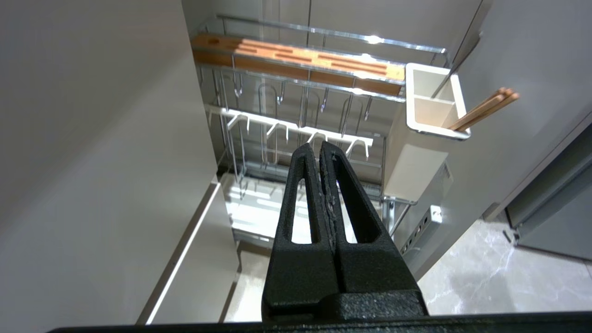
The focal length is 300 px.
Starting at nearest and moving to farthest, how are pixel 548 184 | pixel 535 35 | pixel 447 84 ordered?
pixel 535 35
pixel 447 84
pixel 548 184

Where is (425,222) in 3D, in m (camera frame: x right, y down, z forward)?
(0.260, 0.106, 0.594)

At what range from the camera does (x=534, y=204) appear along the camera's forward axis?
0.848m

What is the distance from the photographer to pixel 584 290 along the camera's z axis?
0.882 meters

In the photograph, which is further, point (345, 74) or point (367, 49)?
point (367, 49)

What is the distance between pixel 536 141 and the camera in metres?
0.335

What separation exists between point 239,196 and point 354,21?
20.93 inches

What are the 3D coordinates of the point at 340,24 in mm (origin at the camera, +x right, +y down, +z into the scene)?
(100, -315, 651)

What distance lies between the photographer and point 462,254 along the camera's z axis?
92.9cm

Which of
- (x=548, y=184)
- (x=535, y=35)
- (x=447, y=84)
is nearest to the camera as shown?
(x=535, y=35)

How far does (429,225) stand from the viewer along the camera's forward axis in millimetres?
583

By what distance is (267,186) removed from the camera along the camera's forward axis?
2.938 ft

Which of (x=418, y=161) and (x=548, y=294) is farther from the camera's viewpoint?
(x=548, y=294)

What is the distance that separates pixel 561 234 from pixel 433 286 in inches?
15.65

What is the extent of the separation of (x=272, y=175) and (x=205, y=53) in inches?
18.28

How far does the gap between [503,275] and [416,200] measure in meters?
0.601

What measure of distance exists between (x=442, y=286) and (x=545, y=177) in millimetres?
420

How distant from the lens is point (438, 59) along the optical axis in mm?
651

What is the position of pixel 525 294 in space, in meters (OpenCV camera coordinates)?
(0.680, 0.370, 0.872)

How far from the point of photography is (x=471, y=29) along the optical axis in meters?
0.591

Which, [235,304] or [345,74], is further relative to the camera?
[235,304]

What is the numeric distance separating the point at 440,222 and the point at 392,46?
0.387m

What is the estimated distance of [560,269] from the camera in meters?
0.911
